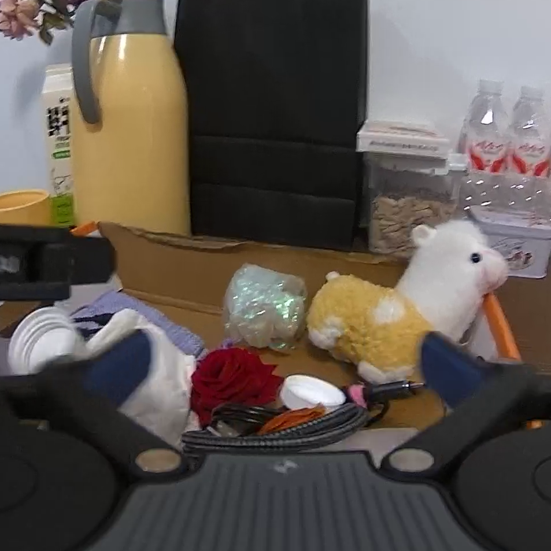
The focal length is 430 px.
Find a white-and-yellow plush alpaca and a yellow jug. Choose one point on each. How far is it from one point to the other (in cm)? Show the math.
White-and-yellow plush alpaca: pixel (374, 328), depth ≈ 24.9 cm
Yellow jug: pixel (130, 91), depth ≈ 40.0 cm
Offset in the image plane ≈ 29.1 cm
Depth offset = 40.0 - 24.9 = 15.1 cm
Total distance = sqrt(offset in the image plane^2 + depth offset^2) = sqrt(29.1^2 + 15.1^2) = 32.8 cm
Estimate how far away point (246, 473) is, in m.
0.053
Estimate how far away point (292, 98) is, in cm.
49.4
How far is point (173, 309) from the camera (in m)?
0.363
